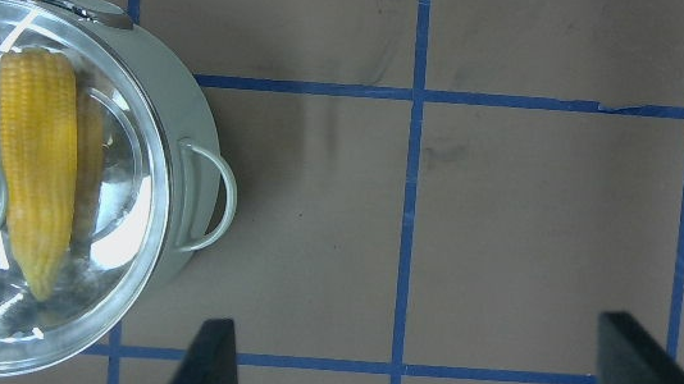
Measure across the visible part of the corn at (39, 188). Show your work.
Physical size ≈ 16.8 cm
Edges: (36, 49), (43, 299)
Size in the image = √((43 − 36)² + (299 − 49)²) = 250 px
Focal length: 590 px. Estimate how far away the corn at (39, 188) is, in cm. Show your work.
Depth = focal length × physical size / size in the image = 590 × 16.8 / 250 = 39.6 cm
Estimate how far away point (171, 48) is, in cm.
49.5
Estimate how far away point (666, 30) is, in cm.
49.7
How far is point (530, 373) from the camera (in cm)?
51.3
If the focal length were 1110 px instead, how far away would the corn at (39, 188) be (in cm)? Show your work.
Depth = focal length × physical size / size in the image = 1110 × 16.8 / 250 = 74.6 cm
